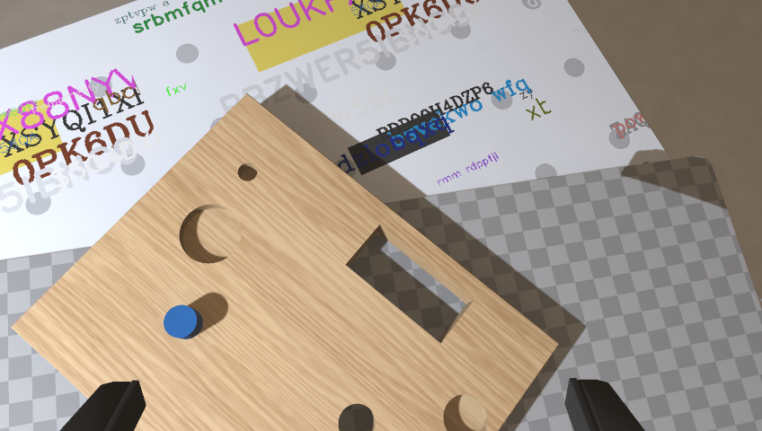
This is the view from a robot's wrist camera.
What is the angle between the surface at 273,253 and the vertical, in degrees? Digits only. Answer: 90
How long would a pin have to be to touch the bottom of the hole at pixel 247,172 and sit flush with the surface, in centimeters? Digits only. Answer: 1.0
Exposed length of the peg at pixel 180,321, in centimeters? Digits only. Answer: 1.2
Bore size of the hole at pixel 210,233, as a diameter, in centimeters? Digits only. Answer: 3.2
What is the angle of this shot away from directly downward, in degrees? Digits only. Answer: 16
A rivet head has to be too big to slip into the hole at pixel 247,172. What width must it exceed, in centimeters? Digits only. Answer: 1.0
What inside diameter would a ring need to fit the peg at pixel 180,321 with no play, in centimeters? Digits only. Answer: 1.5
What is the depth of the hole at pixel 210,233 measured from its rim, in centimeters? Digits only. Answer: 0.8
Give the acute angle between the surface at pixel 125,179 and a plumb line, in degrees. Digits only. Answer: 90
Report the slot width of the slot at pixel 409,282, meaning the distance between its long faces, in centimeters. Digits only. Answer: 2.9
